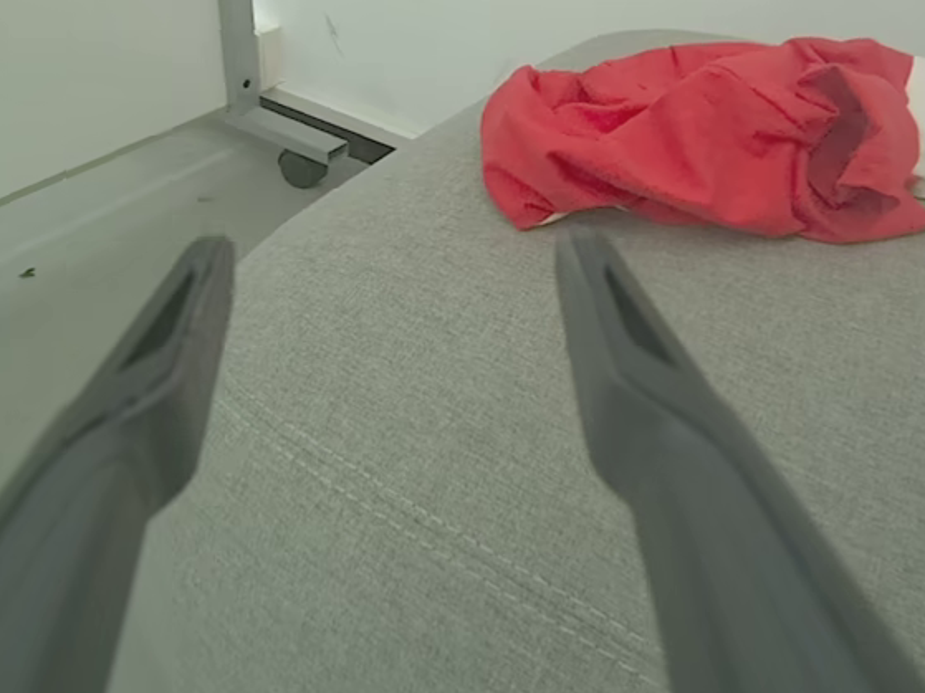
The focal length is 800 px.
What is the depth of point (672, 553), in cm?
7.3
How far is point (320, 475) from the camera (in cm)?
28.3
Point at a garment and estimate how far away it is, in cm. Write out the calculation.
Position in the image: (707, 134)
Edge pixels: (483, 154), (919, 137)
Size in pixels = √((919 − 483)² + (154 − 137)²) = 436 px
Real size ≈ 18.0 cm
Depth = focal length × real size / size in pixels = 800 × 18.0 / 436 = 33.0 cm
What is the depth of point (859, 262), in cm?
33.2
